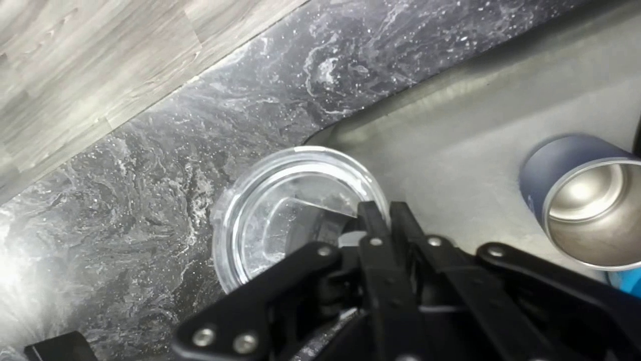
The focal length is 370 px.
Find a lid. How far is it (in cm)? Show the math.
Location: (301, 189)
Opposite edges: (266, 157), (301, 237)
Span in the image = √((301 - 266)² + (237 - 157)²) = 87 px
Actual span ≈ 4.6 cm
Distance from the camera = focal length × actual span / span in the image = 370 × 4.6 / 87 = 19.6 cm
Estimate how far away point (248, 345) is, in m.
0.086
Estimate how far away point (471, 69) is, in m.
0.354
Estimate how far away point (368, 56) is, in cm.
25.5
